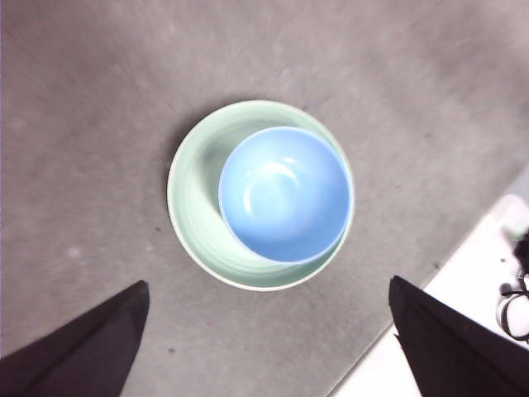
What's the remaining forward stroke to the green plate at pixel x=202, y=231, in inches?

9.8 inches

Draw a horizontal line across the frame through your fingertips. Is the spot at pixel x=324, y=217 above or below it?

above

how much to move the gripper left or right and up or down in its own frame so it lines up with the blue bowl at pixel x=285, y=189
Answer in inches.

right by 0.6 inches; down by 2.6 inches

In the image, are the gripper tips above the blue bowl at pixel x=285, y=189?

no

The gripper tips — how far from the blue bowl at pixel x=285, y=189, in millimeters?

298 millimeters

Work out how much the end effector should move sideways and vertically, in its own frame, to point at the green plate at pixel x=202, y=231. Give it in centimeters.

left by 7.2 centimeters; down by 9.8 centimeters

